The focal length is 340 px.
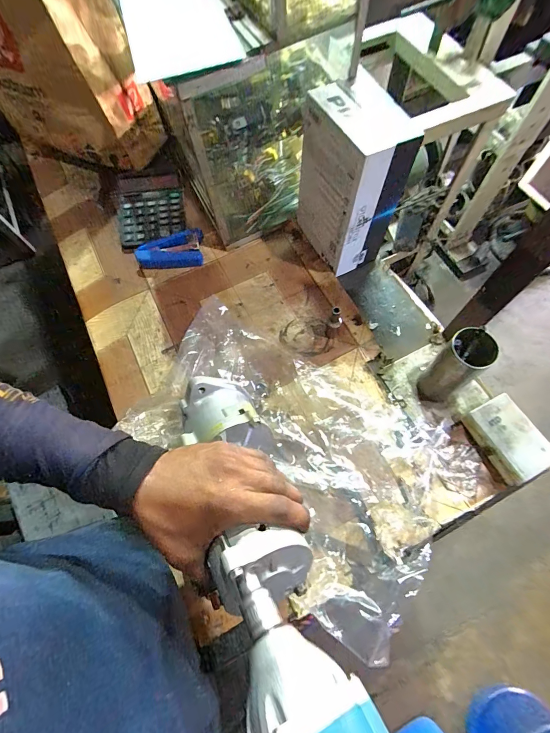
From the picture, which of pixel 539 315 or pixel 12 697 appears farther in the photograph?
pixel 539 315

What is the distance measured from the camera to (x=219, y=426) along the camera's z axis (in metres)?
0.35

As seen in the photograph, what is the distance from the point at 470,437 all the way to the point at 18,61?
92.2cm

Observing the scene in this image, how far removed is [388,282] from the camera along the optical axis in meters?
0.56

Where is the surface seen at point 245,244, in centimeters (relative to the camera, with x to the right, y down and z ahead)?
(-5.3, -22.1, 60.9)

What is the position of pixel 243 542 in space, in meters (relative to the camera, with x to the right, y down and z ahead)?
(-0.024, 0.136, 0.258)

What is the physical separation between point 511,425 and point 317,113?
18.14 inches

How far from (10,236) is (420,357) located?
2.08 m

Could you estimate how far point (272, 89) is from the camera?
0.50 metres

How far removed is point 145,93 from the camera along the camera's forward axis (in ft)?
1.97

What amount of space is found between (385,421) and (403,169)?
1.061 feet

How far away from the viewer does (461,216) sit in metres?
1.48

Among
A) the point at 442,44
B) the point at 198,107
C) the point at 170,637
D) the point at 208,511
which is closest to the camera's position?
the point at 208,511

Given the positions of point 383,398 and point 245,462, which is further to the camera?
point 383,398

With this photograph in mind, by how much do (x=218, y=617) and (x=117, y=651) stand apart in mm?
169

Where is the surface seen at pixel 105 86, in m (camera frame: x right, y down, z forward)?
(-0.280, -0.462, 0.555)

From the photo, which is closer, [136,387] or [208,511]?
[208,511]

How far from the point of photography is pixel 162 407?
44.3 centimetres

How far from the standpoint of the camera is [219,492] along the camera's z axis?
260 mm

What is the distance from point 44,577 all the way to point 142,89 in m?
0.73

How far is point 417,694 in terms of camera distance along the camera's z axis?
101.3 centimetres

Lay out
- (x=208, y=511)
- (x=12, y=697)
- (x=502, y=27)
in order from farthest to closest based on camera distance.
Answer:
1. (x=502, y=27)
2. (x=208, y=511)
3. (x=12, y=697)

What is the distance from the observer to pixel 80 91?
0.56 meters
